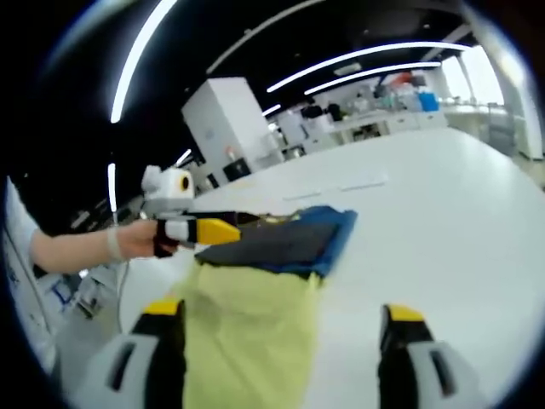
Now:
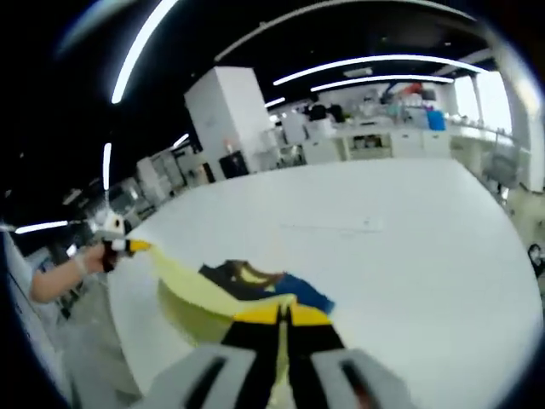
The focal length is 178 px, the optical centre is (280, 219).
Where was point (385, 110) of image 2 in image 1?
[379, 103]
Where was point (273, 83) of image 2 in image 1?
[267, 91]
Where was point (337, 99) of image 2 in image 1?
[332, 99]
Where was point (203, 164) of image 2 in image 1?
[208, 176]
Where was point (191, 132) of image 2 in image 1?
[192, 146]
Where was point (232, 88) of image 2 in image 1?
[228, 98]
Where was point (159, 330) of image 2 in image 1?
hidden
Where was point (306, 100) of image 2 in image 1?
[302, 104]
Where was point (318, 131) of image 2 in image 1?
[317, 129]
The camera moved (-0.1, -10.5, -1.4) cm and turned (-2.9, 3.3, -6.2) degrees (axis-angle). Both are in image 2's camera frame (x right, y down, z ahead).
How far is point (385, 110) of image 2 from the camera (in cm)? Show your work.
In image 1: (379, 103)
Lens distortion: too large to triangulate
Depth ≈ 405.6 cm
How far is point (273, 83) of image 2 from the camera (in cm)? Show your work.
In image 1: (267, 91)
Lens distortion: too large to triangulate
Depth ≈ 425.3 cm
